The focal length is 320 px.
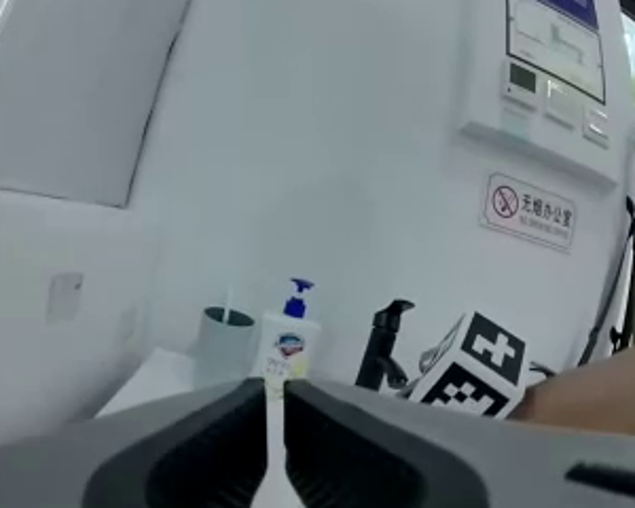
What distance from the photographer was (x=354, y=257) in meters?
0.596

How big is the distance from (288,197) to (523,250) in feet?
1.661

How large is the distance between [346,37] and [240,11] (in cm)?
22.9

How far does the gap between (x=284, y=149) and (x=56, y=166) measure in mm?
382

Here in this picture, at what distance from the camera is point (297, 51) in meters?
0.561

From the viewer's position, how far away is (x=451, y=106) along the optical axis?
60.1cm

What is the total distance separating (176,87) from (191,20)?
163 mm

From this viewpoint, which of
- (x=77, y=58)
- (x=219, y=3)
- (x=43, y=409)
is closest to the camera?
(x=43, y=409)

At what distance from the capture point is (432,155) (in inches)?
23.72

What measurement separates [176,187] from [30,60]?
0.340 meters

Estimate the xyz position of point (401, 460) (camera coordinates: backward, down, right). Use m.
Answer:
(-0.065, 0.046, 0.019)

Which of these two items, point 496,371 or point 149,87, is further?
point 149,87

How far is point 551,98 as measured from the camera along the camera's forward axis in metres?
0.576

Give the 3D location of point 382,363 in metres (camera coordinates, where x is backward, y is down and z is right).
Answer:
(-0.473, 0.164, 0.098)

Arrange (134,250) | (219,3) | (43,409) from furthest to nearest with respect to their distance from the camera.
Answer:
(219,3)
(134,250)
(43,409)

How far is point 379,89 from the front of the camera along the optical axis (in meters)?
0.583

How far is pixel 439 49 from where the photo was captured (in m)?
0.591

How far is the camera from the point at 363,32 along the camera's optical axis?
22.54 inches

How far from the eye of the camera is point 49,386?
0.907ft

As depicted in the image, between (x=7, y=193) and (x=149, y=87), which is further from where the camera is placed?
(x=149, y=87)

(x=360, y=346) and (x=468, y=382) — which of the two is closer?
(x=468, y=382)

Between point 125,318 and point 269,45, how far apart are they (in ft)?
1.901

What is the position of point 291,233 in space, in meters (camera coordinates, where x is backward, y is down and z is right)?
(-0.580, -0.037, -0.048)
